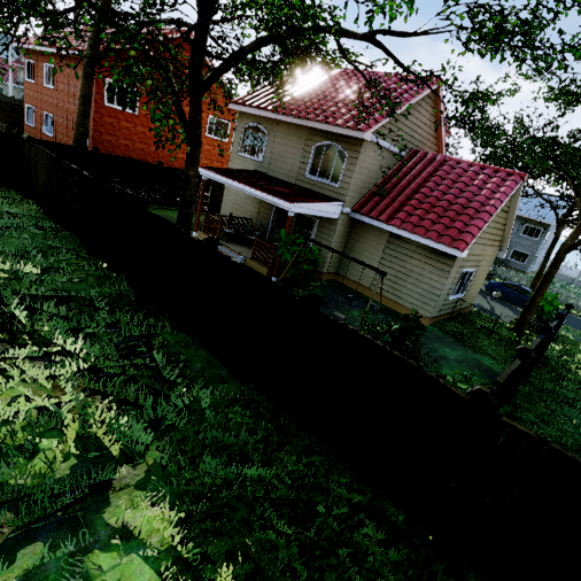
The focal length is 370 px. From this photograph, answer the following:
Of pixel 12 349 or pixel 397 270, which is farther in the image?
pixel 397 270

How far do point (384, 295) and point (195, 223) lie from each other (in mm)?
9560

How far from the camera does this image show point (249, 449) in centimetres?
590

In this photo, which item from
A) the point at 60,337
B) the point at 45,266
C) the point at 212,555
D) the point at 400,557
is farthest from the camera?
the point at 45,266

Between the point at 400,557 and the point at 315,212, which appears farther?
the point at 315,212

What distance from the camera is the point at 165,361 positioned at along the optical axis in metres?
7.87

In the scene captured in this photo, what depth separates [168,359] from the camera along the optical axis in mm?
7924

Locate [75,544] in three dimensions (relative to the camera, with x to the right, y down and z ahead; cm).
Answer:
(-243, 288, 407)

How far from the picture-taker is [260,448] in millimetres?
6105

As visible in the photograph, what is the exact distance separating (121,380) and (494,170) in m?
16.0

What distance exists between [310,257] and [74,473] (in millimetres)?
10703

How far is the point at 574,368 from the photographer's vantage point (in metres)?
14.8

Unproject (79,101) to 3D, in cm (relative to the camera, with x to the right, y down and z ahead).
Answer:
(-1066, -953, 1997)

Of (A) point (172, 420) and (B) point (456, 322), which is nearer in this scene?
(A) point (172, 420)

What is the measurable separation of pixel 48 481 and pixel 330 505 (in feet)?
12.5

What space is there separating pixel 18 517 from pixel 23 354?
11.7 ft

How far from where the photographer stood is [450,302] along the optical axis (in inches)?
625

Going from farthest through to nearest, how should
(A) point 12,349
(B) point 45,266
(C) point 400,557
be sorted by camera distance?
1. (B) point 45,266
2. (A) point 12,349
3. (C) point 400,557

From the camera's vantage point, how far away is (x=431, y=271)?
1463 centimetres

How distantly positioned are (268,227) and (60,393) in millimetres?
13977

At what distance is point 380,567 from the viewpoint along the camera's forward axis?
4442mm

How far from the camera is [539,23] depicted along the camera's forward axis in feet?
23.1

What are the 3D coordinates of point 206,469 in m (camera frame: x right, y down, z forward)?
(-1.23, 2.63, 5.28)
